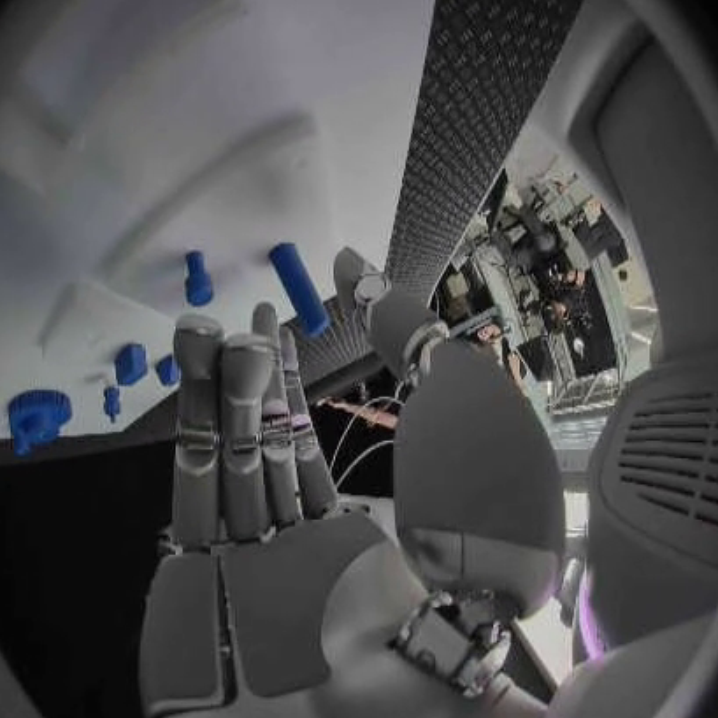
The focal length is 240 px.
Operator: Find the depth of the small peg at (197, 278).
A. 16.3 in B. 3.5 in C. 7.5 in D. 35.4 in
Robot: B
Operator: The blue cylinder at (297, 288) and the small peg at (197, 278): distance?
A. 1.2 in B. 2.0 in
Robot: B
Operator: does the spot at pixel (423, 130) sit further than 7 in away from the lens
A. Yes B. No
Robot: B
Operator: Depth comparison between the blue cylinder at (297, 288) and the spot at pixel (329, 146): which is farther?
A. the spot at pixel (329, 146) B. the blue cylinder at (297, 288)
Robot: B
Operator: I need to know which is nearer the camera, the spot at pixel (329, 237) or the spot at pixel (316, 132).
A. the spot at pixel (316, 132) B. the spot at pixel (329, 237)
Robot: A
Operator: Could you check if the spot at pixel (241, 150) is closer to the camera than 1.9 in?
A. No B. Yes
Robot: A
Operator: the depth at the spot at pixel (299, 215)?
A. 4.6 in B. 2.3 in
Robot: A
